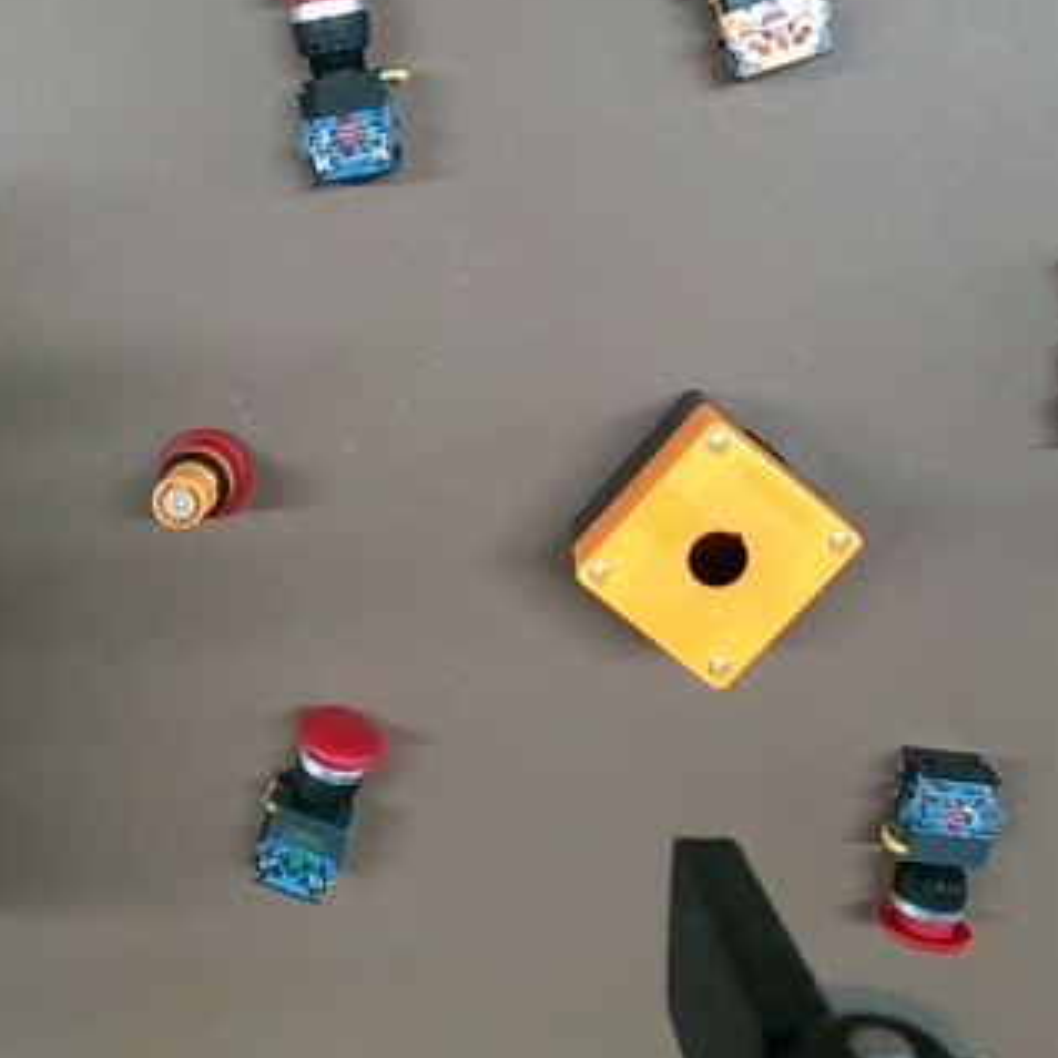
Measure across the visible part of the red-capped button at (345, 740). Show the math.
True span ≈ 3.7 cm
Endpoints: (301, 740), (384, 740)
Span in the image = 384 - 301 = 83 px
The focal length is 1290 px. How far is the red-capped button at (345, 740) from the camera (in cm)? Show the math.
Distance from the camera = focal length × true span / span in the image = 1290 × 3.7 / 83 = 57.5 cm
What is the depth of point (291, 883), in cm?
55.3
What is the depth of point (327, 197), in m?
0.511
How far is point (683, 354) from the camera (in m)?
0.512
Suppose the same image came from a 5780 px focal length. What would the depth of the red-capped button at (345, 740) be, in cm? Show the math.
Distance from the camera = focal length × true span / span in the image = 5780 × 3.7 / 83 = 257.7 cm
